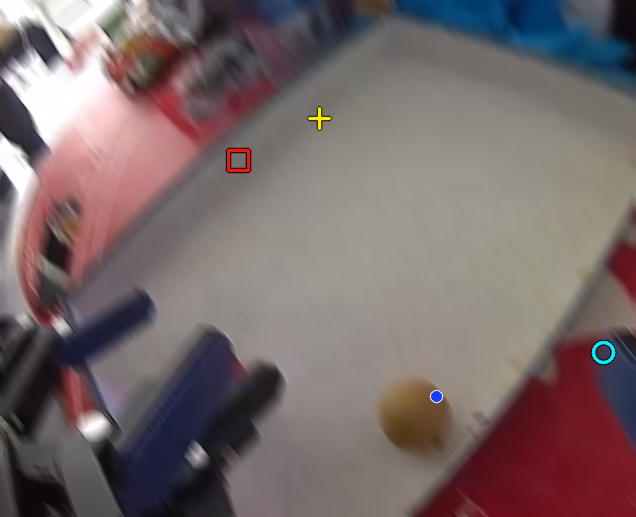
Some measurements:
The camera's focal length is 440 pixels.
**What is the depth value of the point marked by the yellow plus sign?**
around 281mm

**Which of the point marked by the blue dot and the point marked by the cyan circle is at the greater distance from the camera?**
the point marked by the blue dot

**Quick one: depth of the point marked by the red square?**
around 264mm

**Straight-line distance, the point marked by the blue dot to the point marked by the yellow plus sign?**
around 199mm

